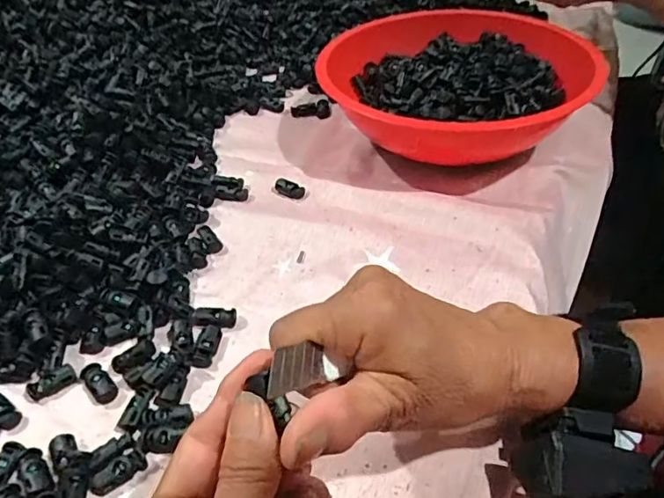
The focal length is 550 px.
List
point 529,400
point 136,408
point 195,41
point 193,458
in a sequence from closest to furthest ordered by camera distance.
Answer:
point 193,458
point 529,400
point 136,408
point 195,41

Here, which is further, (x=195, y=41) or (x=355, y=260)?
(x=195, y=41)

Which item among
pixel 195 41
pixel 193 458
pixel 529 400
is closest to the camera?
pixel 193 458

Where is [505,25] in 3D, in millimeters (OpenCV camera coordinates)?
(173, -222, 543)

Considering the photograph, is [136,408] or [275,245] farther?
[275,245]

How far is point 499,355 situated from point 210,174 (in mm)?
323

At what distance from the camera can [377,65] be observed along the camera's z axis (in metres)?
0.558

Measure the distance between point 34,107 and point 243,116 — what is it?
209 millimetres

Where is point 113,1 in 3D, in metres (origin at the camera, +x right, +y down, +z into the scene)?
(-0.249, -0.283, 0.631)

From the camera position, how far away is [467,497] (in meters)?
0.281

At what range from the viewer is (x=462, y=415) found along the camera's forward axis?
0.814ft

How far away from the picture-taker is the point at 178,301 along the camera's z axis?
376mm

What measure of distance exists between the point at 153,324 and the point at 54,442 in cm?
8.7

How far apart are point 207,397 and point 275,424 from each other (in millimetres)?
144

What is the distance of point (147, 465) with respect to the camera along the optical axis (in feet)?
1.003

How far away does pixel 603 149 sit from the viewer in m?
0.533

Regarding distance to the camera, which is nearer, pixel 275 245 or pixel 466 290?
pixel 466 290

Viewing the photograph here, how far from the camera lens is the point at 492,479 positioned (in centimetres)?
29.0

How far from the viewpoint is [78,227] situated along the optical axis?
0.412 metres

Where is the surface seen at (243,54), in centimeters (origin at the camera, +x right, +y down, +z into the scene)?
(-10.9, -23.9, 67.4)

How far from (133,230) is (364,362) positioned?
0.830 ft

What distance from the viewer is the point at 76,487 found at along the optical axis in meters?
0.288

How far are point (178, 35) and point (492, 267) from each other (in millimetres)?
472
